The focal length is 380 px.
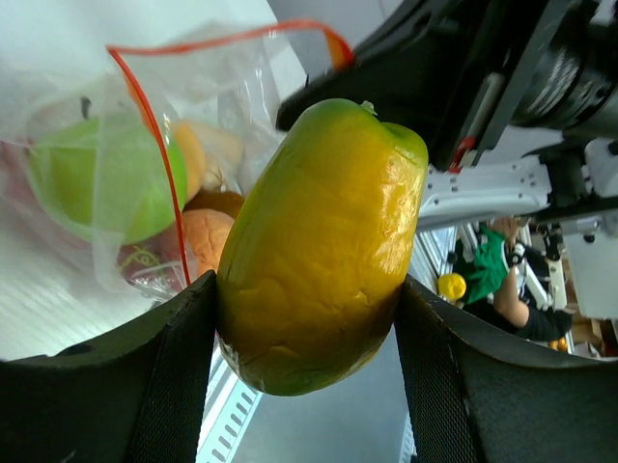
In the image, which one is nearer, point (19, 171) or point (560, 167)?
point (19, 171)

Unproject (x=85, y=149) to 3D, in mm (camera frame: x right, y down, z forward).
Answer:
(-135, -50, 223)

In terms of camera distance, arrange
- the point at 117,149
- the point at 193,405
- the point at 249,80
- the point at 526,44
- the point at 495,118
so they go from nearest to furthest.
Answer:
the point at 193,405 < the point at 526,44 < the point at 495,118 < the point at 117,149 < the point at 249,80

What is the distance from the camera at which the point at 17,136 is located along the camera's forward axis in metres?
0.26

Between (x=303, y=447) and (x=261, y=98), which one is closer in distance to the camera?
(x=303, y=447)

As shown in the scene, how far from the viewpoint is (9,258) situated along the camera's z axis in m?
0.24

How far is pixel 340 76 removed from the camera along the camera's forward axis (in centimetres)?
17.7

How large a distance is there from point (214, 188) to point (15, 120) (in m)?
0.15

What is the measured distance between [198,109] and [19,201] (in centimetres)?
20.2

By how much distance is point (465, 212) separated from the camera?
431 mm

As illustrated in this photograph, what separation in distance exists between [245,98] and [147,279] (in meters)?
0.29

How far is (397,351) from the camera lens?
2.202 ft

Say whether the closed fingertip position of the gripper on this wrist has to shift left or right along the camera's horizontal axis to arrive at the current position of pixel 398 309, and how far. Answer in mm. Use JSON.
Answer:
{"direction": "right", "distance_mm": 34}

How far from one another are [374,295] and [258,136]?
0.40 meters

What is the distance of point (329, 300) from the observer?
0.373 feet

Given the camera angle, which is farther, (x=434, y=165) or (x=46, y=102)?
(x=46, y=102)

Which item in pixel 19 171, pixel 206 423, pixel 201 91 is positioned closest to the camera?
pixel 19 171

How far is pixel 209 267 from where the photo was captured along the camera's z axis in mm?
263

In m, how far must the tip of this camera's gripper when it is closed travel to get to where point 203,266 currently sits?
0.13

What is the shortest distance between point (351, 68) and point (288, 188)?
0.09m

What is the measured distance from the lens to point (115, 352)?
75 mm

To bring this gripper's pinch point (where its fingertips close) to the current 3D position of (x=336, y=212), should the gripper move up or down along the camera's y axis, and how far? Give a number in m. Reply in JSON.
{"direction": "up", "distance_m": 0.024}

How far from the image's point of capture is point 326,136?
0.367 ft

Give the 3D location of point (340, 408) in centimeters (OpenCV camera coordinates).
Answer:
(3.7, 23.3, 50.1)

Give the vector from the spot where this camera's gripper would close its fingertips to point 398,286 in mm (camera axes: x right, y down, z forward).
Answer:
(30, 0, -24)

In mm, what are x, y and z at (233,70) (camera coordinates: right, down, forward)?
(-97, -201, 461)

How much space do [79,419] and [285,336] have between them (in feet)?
0.21
